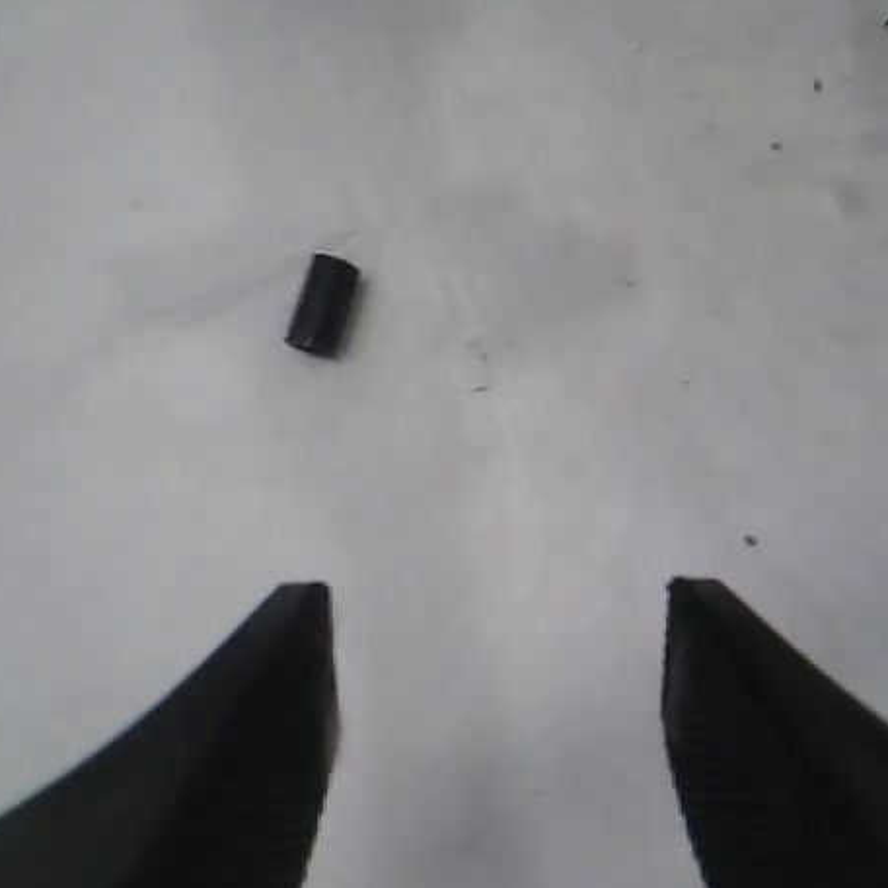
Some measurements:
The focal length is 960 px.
Prompt: To pick up the short black sleeve located at column 326, row 304, how wide is it across in cm? Roughly is fine. Tell me briefly.
Response: Looks like 2 centimeters.

Prompt: I need the length of the short black sleeve located at column 326, row 304. I need it in cm. Roughly is fine. Tell me briefly.
Response: close to 4 centimeters

Prompt: the depth at the short black sleeve located at column 326, row 304 in cm? Roughly is fine. Tell me briefly.
Response: Its depth is about 34 centimeters.

